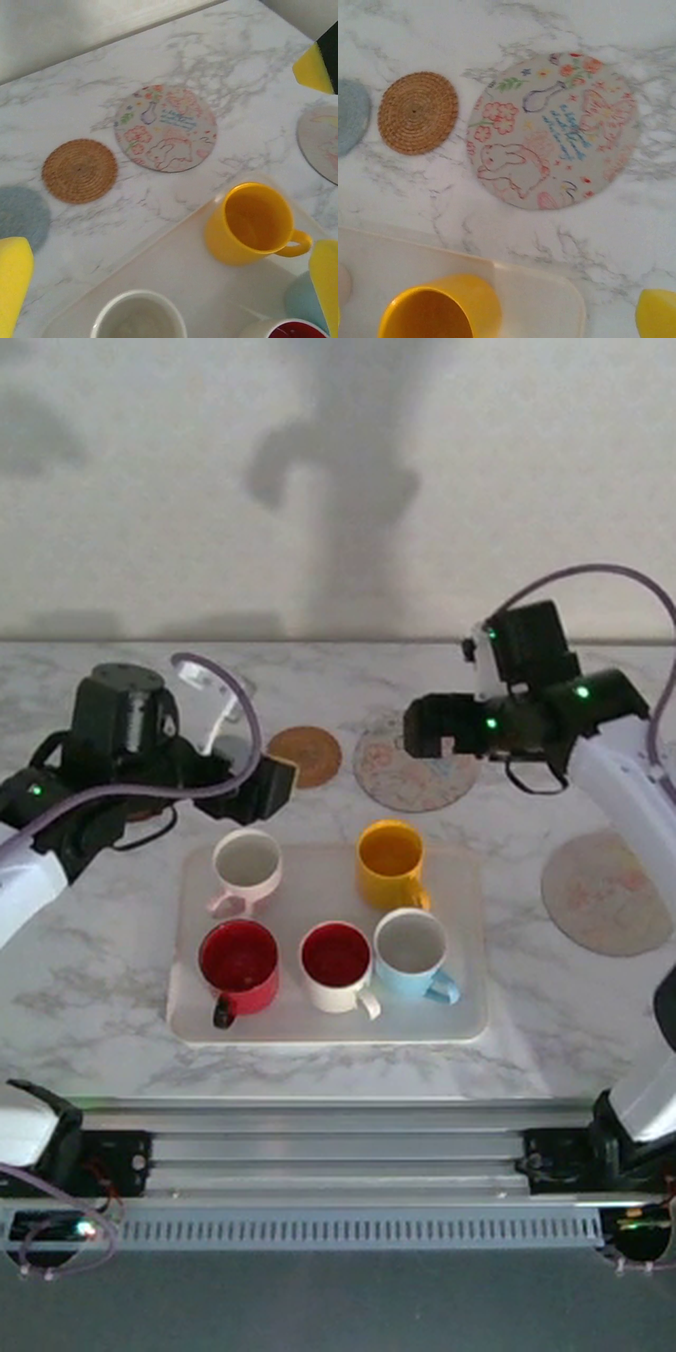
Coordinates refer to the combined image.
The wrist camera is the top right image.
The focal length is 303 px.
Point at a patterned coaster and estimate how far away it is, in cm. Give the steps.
Location: (552, 128)
Opposite edges: (466, 136), (637, 125)
Span in pixels = √((637 − 466)² + (136 − 125)²) = 171 px
Physical span ≈ 18.1 cm
Distance = focal length × physical span ÷ span in pixels = 303 × 18.1 ÷ 171 = 32.1 cm
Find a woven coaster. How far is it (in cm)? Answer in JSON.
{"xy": [418, 112], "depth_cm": 36.8}
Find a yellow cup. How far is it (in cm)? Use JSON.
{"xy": [440, 323], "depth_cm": 30.9}
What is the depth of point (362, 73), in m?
0.407
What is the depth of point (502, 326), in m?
0.303
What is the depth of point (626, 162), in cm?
30.0
